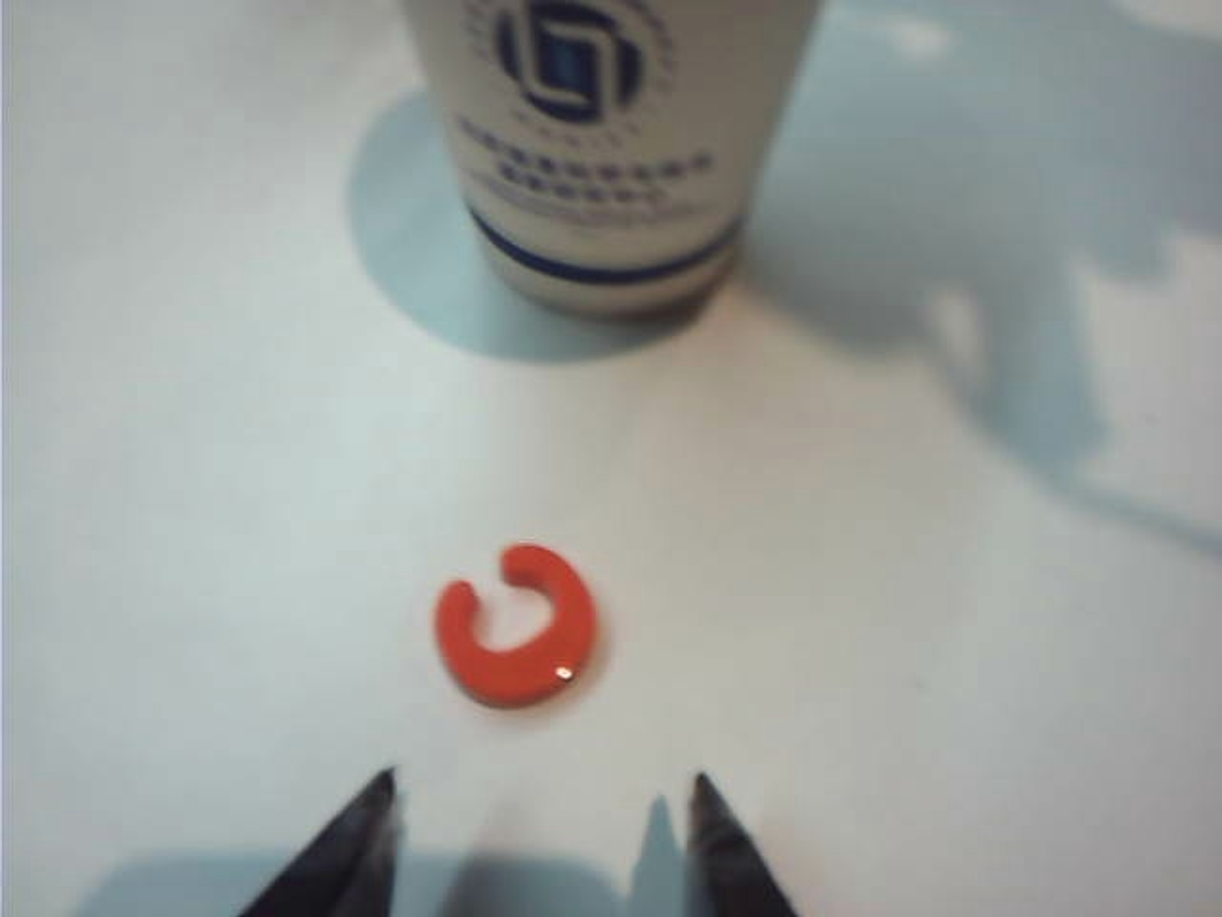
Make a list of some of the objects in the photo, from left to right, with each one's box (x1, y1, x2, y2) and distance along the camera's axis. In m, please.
- white paper cup: [409, 0, 821, 313]; 0.118 m
- red C-shaped ring: [435, 544, 596, 707]; 0.125 m

